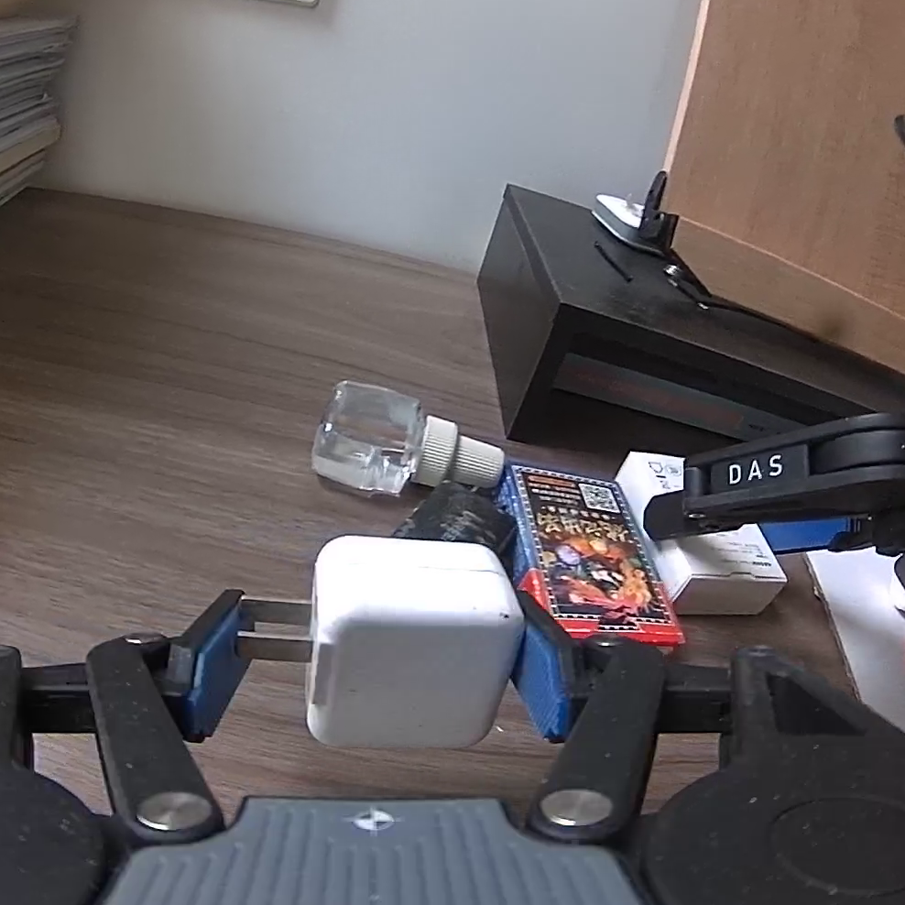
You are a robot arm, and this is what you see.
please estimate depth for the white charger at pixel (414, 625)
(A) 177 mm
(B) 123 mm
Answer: (B)
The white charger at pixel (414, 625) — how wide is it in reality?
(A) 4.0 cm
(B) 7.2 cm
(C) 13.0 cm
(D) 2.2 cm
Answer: (A)
